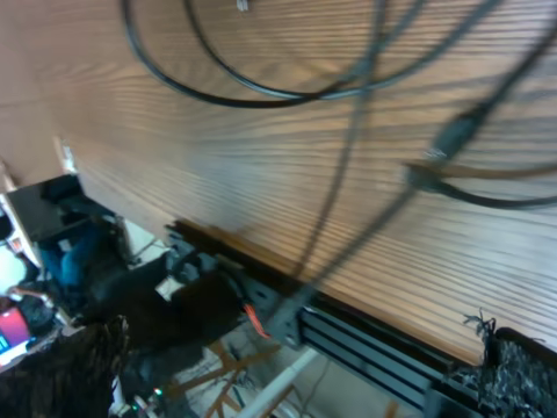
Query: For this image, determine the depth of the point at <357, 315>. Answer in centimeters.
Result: Estimated at 31.7 centimeters.
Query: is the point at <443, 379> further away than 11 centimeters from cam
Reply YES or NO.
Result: YES
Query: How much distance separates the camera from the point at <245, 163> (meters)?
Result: Approximately 0.357 meters.
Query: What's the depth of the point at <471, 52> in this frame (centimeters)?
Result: 17.8 centimeters from the camera.
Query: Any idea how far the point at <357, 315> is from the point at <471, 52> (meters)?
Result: They're about 0.219 meters apart.
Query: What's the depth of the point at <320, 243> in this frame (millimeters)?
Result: I'd say 325 millimeters.
